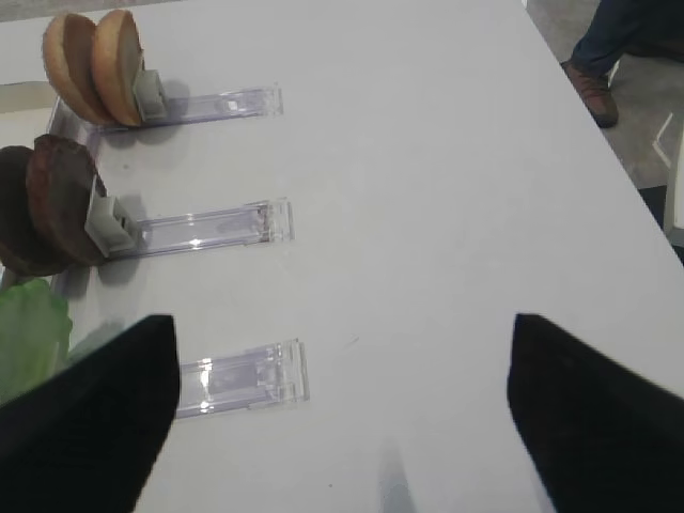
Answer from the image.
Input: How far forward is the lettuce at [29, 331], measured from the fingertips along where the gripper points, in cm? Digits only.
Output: 13.9
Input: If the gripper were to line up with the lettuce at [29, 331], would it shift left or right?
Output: left
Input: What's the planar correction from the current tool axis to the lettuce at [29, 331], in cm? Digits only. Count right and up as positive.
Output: -16.7, -8.0
